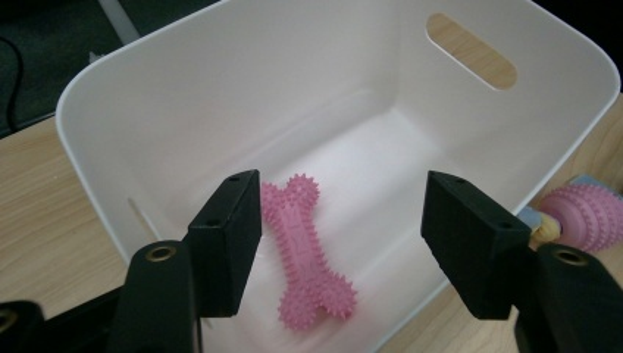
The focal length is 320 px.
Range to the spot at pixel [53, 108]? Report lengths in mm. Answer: Approx. 1102 mm.
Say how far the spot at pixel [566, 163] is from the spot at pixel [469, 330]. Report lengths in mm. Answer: Approx. 204 mm.
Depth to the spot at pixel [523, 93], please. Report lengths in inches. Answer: Approx. 8.9 in.
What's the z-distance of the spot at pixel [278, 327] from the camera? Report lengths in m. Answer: Approx. 0.238 m.
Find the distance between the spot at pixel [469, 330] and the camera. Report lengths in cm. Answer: Approx. 24.9 cm.
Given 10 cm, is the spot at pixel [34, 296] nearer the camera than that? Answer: No.
